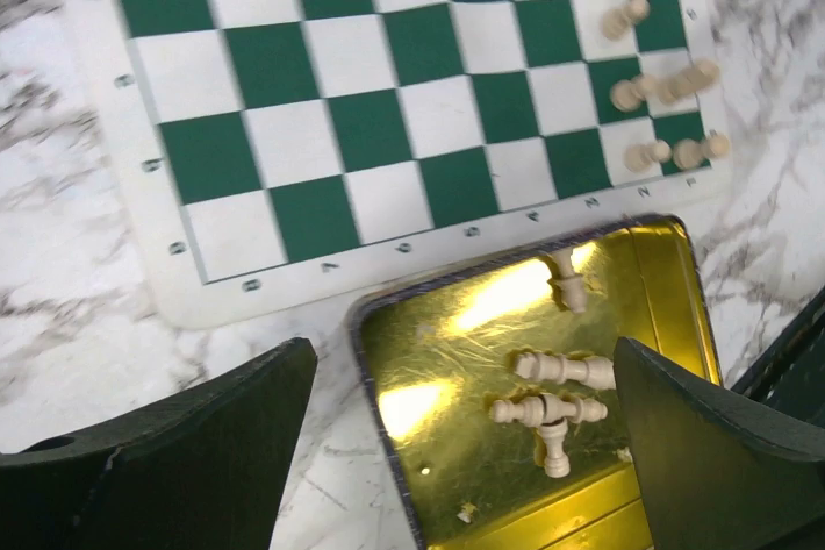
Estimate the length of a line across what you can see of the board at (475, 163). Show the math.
True span ≈ 33.7 cm
Endpoints: (113, 163), (730, 163)
Span in pixels = 730 − 113 = 617 px
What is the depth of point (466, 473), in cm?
27.2
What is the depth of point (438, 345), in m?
0.26
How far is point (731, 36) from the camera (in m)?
0.32
